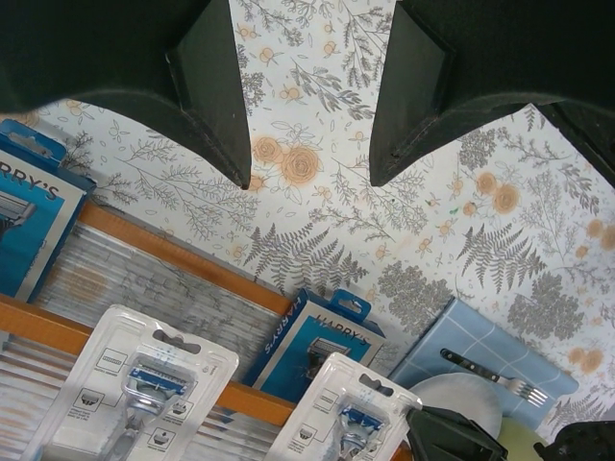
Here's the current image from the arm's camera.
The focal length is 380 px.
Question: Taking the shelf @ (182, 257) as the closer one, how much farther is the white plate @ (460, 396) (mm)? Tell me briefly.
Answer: Looks like 147 mm.

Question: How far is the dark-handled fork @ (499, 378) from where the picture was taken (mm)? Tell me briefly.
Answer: 571 mm, roughly.

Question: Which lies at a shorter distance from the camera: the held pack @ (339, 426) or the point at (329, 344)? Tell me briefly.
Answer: The nearer one is the held pack @ (339, 426).

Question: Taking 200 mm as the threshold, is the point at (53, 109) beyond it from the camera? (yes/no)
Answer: Yes

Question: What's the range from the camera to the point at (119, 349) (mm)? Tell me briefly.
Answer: Depth: 264 mm.

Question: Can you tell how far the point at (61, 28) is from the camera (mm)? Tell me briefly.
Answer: Somewhere near 40 mm.

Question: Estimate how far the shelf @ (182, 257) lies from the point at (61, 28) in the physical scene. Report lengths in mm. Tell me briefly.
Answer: Approximately 377 mm.

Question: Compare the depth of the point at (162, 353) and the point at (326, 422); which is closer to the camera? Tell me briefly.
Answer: The point at (162, 353) is closest.

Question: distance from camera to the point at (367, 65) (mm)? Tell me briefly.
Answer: The depth is 418 mm.

